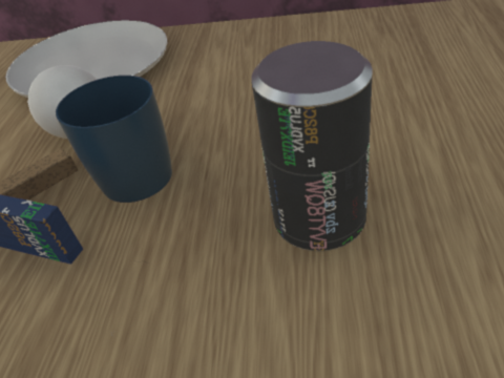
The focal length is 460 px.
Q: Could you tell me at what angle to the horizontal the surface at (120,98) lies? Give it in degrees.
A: About 89°
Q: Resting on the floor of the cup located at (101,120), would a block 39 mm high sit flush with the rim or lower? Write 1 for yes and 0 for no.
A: 1
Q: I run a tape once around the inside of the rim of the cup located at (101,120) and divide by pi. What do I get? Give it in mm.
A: About 67 mm
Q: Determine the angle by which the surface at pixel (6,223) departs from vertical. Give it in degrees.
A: About 0°
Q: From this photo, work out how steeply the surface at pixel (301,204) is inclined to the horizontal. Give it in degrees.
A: About 90°
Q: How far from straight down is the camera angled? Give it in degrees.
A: About 48°
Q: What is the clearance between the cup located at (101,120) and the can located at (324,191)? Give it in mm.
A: About 93 mm
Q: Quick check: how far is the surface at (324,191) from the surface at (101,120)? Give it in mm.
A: About 212 mm
